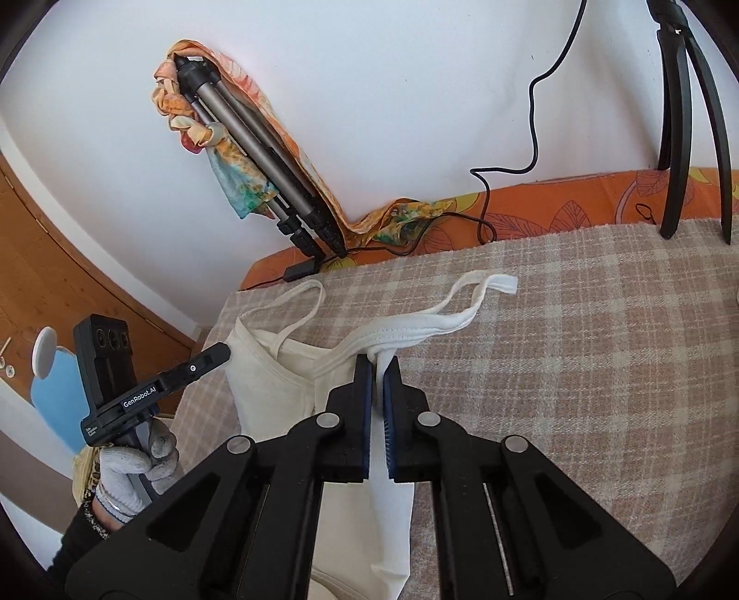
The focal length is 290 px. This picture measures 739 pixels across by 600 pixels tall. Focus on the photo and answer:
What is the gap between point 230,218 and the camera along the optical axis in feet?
1.487

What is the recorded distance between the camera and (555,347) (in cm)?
14.6

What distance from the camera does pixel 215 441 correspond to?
0.277m

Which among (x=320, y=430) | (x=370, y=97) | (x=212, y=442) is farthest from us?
(x=212, y=442)

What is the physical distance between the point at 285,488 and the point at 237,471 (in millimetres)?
15

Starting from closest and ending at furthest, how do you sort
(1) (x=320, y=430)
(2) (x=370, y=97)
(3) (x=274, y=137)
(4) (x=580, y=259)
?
1. (1) (x=320, y=430)
2. (4) (x=580, y=259)
3. (2) (x=370, y=97)
4. (3) (x=274, y=137)

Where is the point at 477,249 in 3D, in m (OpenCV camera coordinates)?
(0.090, -0.035, 0.228)

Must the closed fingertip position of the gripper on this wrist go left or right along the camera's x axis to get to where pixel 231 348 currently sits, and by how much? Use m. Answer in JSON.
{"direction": "left", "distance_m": 0.127}

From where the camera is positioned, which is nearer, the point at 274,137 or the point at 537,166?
the point at 537,166

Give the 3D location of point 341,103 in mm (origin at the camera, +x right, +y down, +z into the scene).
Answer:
(-29, -183, 233)

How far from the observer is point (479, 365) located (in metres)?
0.171

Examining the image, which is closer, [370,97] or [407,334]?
[407,334]

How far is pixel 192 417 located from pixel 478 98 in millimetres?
536

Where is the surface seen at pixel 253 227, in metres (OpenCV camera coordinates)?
(-0.205, -0.112, 0.458)

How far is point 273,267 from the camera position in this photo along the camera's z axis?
0.471 meters

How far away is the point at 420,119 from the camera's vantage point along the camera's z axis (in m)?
0.228

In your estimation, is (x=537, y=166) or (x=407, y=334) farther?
(x=537, y=166)

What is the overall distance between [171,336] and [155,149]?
4.421 ft

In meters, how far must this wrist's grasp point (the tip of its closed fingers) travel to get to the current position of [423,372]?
0.075

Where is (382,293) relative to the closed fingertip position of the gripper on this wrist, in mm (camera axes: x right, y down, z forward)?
(9, -35, 135)

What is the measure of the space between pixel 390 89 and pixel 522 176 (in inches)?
5.95

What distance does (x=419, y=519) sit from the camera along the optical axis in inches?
5.01

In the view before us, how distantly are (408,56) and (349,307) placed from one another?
241 millimetres

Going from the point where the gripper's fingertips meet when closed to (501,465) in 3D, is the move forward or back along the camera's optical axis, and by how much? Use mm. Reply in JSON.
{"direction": "back", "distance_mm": 68}

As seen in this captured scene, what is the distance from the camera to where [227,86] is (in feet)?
0.643

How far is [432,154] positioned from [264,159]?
16.9 centimetres

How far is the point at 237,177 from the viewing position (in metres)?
0.271
